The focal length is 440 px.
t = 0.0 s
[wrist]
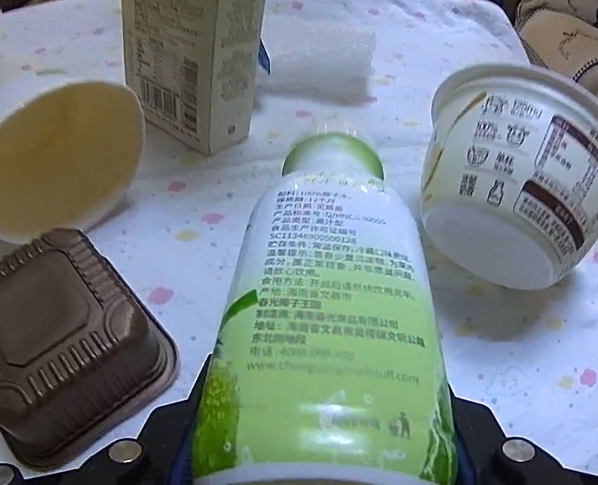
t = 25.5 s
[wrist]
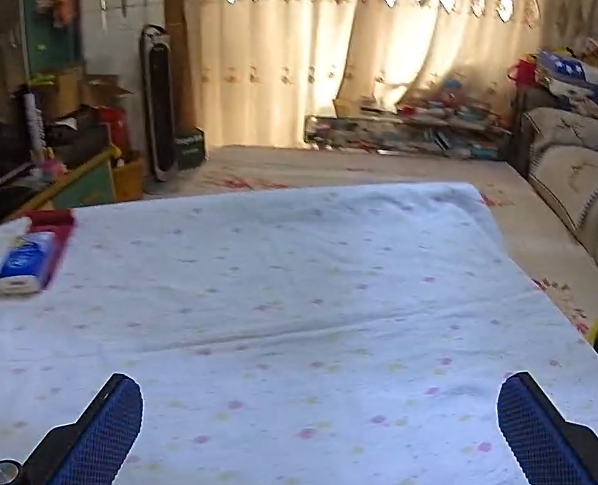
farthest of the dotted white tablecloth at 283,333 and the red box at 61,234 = red box
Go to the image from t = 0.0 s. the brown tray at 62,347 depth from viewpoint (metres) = 0.11
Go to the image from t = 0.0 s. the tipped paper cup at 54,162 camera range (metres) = 0.15
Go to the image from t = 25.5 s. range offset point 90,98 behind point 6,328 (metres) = 1.70
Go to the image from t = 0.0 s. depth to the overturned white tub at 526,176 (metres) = 0.13
